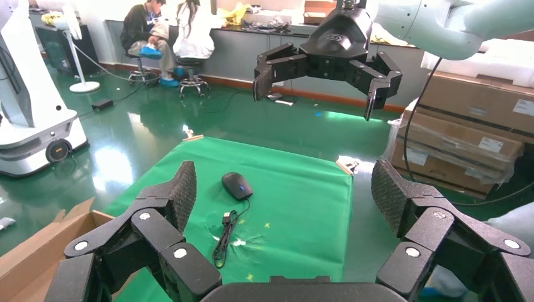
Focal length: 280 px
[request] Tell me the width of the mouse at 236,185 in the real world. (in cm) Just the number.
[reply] 5.7
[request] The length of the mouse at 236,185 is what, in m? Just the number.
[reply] 0.088
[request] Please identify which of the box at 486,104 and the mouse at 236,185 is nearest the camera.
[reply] mouse
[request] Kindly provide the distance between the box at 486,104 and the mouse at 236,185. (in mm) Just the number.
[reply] 1576
